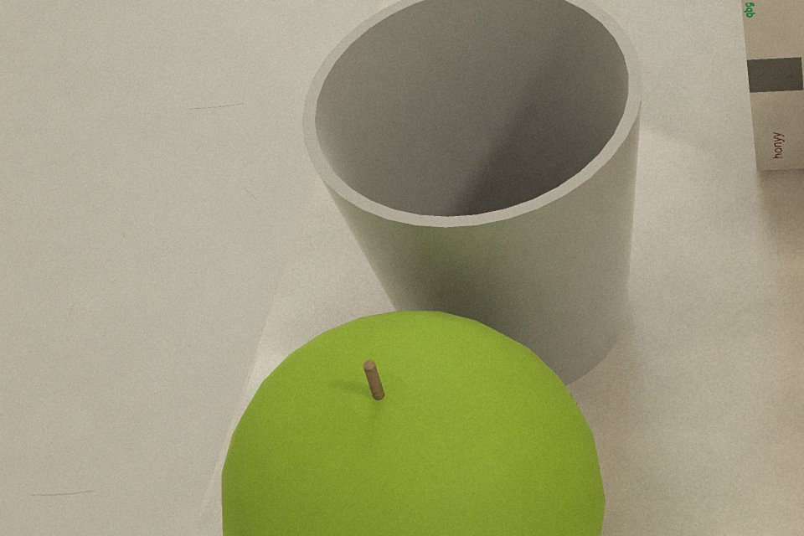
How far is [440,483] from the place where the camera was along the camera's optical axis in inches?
17.13

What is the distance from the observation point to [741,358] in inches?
20.86

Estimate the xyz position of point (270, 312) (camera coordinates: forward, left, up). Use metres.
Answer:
(0.569, 0.034, -0.012)

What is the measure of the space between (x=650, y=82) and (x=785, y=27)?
0.073 metres

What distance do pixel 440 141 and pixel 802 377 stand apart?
105 mm

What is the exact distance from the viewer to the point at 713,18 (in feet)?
1.991

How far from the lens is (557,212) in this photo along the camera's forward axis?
0.474m

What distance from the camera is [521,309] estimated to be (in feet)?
1.640

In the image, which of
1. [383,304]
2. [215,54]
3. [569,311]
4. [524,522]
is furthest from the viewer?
[215,54]

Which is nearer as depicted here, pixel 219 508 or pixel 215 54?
pixel 219 508

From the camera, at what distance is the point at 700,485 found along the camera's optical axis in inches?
20.02

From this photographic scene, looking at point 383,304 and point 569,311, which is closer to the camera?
point 569,311

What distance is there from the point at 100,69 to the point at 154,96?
0.213ft

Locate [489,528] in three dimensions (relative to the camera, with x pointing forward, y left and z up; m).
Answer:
(0.436, -0.017, -0.052)

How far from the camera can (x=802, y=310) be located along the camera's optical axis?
0.536 metres

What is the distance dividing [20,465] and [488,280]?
3.794 ft

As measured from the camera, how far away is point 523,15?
0.519m

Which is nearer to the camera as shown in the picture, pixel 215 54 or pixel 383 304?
pixel 383 304

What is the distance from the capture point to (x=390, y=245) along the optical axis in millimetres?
487

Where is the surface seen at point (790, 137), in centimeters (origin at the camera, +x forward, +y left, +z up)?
(55.6, -9.8, 3.3)

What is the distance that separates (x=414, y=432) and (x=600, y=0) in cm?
21.7

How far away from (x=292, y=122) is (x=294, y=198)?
8.3 centimetres

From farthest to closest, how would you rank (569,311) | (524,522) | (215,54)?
(215,54) > (569,311) > (524,522)
